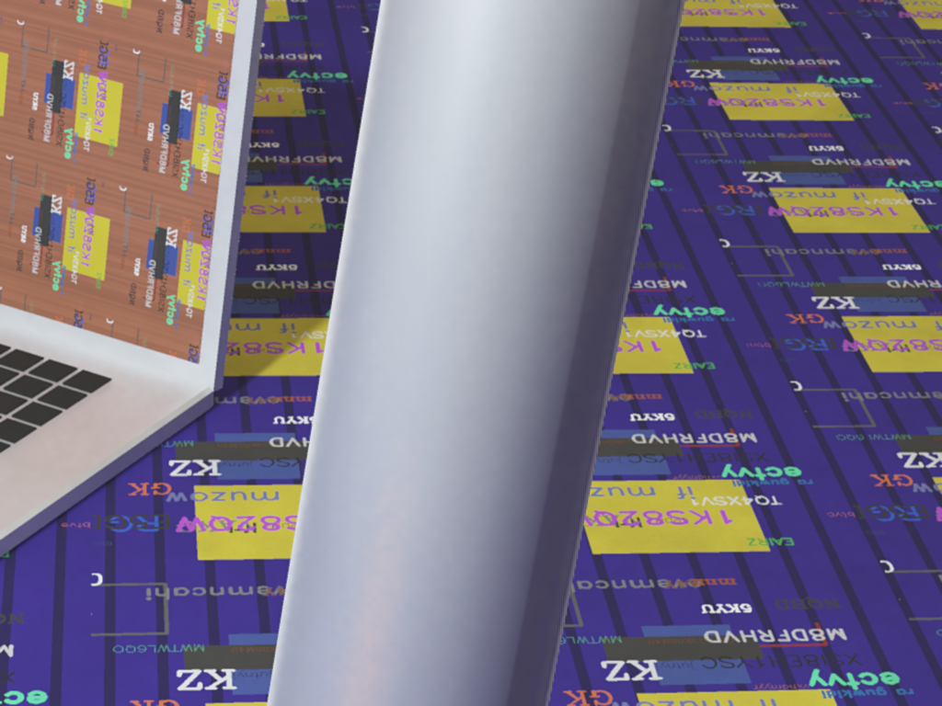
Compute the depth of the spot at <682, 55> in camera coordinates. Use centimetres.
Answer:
165.7 cm
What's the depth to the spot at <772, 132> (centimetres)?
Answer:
154.5 cm
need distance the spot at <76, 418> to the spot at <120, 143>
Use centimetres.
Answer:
12.9 cm
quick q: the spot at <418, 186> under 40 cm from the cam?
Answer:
no
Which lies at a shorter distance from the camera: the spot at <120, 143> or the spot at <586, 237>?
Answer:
the spot at <586, 237>
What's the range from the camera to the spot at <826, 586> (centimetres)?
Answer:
108.4 cm
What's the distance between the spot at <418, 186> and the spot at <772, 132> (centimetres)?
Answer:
99.7 cm
